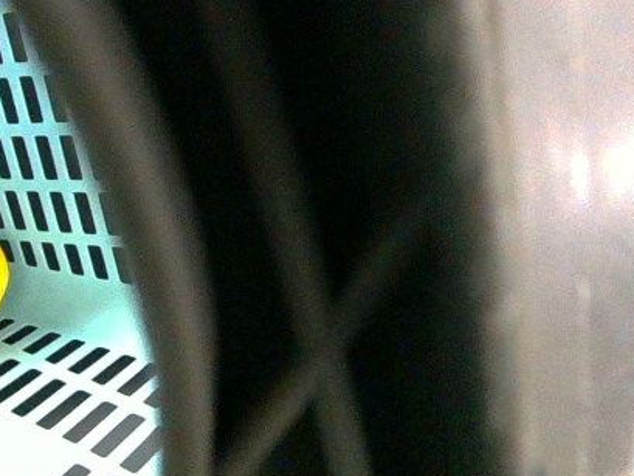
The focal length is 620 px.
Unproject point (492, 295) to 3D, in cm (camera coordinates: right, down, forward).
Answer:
(2.2, 0.7, 7.8)

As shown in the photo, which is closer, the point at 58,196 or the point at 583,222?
the point at 583,222

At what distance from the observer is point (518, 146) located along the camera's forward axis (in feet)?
0.241

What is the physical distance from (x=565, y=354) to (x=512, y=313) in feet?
0.046

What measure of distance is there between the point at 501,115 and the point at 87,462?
0.686ft

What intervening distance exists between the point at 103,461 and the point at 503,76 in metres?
0.209

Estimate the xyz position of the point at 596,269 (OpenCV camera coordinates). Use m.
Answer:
(0.039, 0.004, 0.088)

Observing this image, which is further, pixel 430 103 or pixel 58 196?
pixel 58 196

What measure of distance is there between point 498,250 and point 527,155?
1.2cm

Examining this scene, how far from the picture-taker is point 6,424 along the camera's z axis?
0.790 feet

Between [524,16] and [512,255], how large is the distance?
0.028 meters

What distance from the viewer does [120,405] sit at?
0.248 m

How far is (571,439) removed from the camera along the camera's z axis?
93mm

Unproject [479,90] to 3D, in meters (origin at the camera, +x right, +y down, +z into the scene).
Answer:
(0.018, -0.017, 0.070)

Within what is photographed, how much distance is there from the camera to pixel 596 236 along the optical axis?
0.281ft

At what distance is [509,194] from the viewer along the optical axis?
0.074 m

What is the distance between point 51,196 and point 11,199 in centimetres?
2.5

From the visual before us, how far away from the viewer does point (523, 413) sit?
3.36 inches

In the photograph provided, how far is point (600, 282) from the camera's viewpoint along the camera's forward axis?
8.9cm

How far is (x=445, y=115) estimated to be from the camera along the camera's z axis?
0.072m
